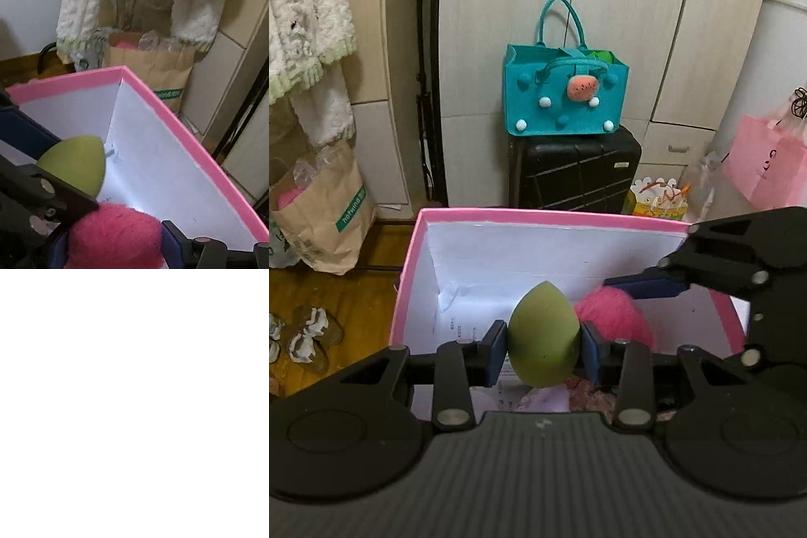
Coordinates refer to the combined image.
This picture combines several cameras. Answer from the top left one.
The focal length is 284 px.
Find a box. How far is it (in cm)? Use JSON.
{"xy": [156, 106], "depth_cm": 20.2}
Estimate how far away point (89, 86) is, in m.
0.21
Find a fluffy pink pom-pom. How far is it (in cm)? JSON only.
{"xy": [114, 247], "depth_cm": 13.1}
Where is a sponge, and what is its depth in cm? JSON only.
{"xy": [76, 161], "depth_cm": 13.7}
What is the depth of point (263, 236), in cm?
14.7
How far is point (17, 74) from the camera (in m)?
1.34
